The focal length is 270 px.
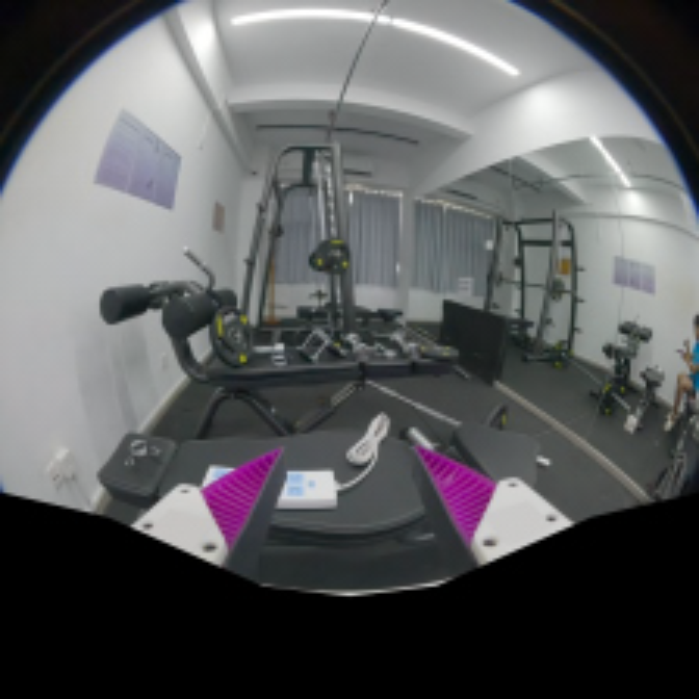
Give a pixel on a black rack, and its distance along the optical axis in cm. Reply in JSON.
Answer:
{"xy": [550, 282], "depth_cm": 291.2}

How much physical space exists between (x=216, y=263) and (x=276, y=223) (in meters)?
1.04

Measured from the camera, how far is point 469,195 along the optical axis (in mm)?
4296

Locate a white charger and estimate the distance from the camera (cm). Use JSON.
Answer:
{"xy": [307, 485], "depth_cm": 53.3}

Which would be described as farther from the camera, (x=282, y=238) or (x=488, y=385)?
(x=282, y=238)

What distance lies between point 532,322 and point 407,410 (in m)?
3.12

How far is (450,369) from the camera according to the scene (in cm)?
123.3

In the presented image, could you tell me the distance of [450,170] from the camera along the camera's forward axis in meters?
2.79

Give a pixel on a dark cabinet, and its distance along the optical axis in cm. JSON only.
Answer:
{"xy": [472, 338], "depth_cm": 278.8}

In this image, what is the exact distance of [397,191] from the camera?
4.38 meters

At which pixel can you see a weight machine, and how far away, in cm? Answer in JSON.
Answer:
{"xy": [307, 226], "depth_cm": 434.9}

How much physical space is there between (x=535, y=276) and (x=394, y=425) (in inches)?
172.10

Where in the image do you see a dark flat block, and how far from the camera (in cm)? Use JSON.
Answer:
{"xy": [351, 525], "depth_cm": 45.5}

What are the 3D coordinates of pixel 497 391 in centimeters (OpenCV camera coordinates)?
(141.9, 41.4, 232.9)

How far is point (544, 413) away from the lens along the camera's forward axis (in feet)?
5.88

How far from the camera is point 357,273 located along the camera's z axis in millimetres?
4811

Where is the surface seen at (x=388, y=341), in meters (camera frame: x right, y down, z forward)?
(0.198, -0.035, 1.391)

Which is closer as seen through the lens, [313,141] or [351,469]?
[351,469]

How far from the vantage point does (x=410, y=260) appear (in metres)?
4.80

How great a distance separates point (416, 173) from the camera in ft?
12.35

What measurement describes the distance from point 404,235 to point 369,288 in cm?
119.2

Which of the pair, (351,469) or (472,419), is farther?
(472,419)

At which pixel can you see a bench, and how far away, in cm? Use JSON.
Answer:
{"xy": [195, 322], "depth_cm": 81.4}
